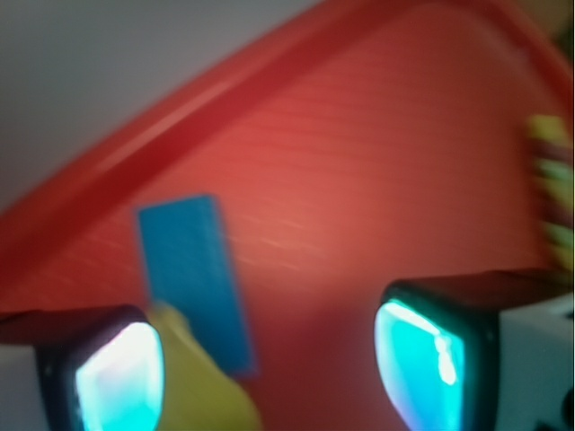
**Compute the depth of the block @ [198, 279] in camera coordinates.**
Roughly 10.5 cm.

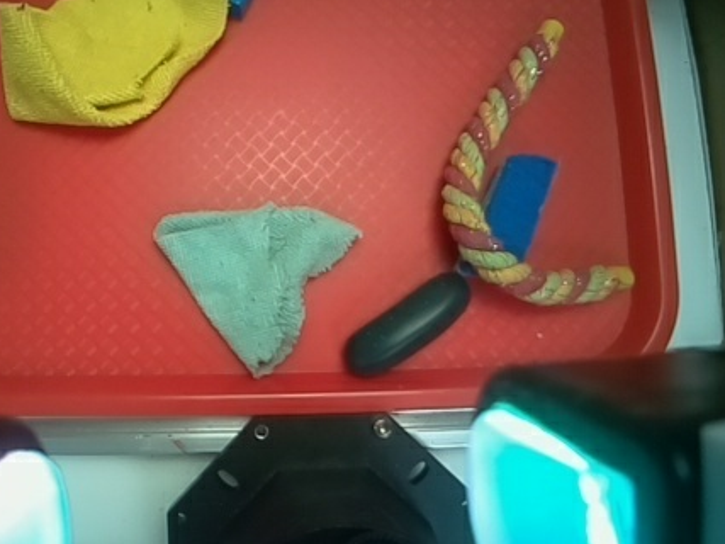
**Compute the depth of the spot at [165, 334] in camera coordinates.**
Roughly 27.1 cm.

